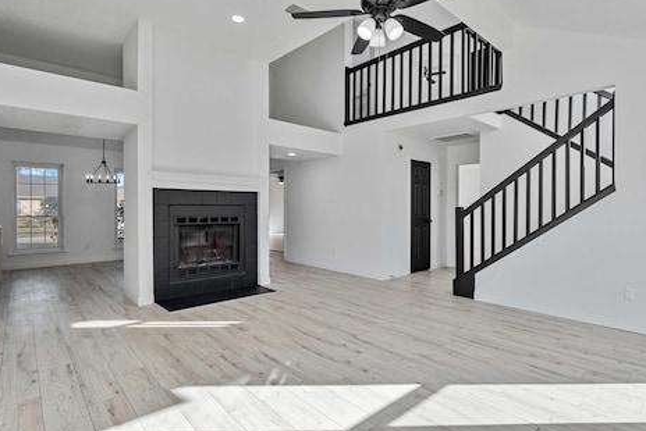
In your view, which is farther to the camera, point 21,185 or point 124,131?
point 21,185

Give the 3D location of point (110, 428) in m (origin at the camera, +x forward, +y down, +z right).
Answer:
(2.18, 1.15, -1.14)

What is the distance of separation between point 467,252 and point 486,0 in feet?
15.4

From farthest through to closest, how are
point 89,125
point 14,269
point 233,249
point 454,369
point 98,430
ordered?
point 14,269
point 233,249
point 89,125
point 454,369
point 98,430

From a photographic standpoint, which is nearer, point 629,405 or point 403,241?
point 629,405

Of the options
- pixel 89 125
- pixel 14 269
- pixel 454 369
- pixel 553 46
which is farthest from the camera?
pixel 14 269

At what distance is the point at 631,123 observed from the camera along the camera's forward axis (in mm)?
3567

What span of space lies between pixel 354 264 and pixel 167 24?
4.45 m

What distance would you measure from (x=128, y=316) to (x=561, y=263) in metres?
4.78

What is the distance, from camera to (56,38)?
520cm

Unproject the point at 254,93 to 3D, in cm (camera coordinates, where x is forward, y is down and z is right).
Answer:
(571, -179, -99)

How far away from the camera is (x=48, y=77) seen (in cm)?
413

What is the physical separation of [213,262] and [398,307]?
8.66ft

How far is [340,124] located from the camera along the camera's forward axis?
280 inches

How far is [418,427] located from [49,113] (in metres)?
4.53

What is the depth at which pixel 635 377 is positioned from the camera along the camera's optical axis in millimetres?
2620

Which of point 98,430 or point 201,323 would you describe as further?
point 201,323

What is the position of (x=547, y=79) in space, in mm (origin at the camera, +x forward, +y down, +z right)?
(4087, -1507, 2502)

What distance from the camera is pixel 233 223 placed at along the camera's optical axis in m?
5.61

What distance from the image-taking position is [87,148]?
27.6ft

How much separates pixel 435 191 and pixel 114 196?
6883 mm

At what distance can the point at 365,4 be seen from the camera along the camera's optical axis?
301 centimetres

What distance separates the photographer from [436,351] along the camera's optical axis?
319cm
